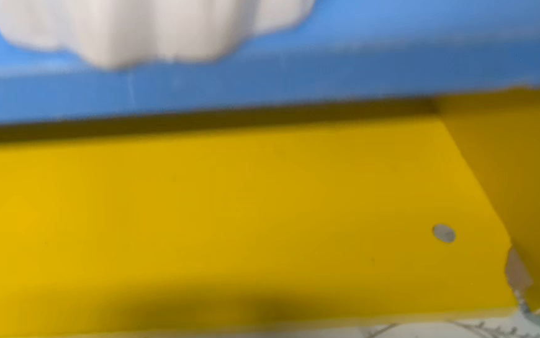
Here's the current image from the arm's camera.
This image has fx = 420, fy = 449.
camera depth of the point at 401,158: 26.9 cm
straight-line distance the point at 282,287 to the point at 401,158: 10.8 cm
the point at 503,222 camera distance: 24.9 cm
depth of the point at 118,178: 21.8 cm
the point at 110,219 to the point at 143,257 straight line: 2.7 cm
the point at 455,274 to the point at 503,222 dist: 4.2 cm
